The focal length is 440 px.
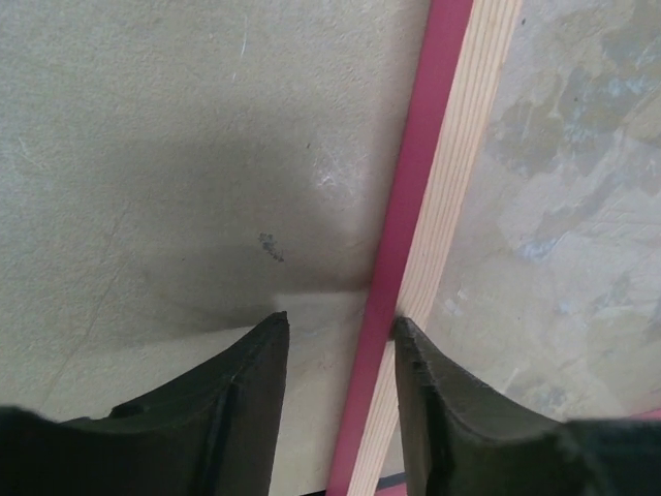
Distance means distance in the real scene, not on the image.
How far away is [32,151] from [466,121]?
0.112m

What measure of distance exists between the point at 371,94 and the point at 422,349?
71 mm

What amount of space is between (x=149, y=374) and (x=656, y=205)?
22.0 cm

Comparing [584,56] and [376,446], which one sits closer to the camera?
[584,56]

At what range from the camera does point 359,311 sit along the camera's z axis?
0.165 m

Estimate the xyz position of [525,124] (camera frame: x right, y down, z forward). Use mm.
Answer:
(66, -42, 146)

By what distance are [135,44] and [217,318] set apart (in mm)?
82

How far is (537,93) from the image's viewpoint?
0.462ft

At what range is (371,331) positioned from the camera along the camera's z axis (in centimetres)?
16.6

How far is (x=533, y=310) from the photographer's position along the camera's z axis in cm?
20.0

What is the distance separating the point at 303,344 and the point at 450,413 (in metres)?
0.100

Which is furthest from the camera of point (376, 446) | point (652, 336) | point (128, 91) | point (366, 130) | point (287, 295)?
point (652, 336)

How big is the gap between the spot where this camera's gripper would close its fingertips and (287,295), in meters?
0.021

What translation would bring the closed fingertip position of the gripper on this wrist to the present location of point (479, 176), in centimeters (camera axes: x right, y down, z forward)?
(4.8, -5.1, 0.2)

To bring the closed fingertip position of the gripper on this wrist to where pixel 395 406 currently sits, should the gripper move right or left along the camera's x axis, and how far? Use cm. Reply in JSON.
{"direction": "right", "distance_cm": 2.3}

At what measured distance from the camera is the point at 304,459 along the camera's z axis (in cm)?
20.1

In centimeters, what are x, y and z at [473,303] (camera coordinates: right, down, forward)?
(6.1, 2.3, 18.3)

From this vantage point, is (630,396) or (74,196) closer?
(74,196)

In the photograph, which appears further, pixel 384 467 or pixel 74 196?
pixel 384 467

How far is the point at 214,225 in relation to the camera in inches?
5.15

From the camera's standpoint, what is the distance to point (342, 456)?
202 millimetres

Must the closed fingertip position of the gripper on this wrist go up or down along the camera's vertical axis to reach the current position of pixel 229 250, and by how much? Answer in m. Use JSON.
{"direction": "up", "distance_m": 0.025}

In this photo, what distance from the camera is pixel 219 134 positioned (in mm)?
118

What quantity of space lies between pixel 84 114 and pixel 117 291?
0.051 meters

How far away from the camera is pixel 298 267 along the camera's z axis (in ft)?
0.482

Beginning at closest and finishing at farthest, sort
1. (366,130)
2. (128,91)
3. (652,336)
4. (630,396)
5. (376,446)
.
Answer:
(128,91) → (366,130) → (376,446) → (652,336) → (630,396)

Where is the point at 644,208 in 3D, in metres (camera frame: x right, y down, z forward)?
(0.141, -0.018, 0.188)
